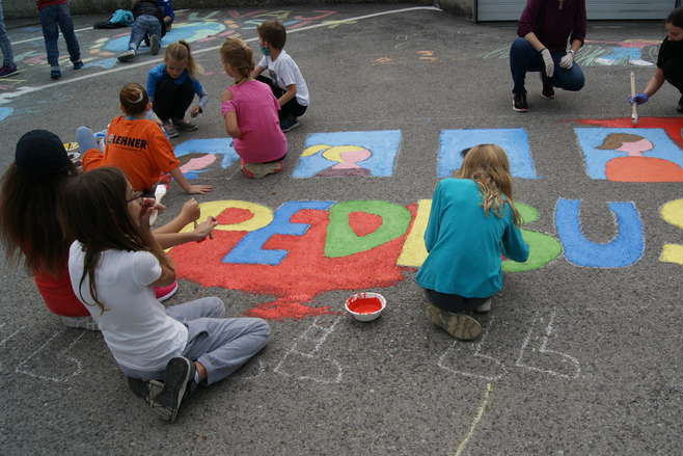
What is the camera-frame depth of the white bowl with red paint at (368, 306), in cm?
321.7
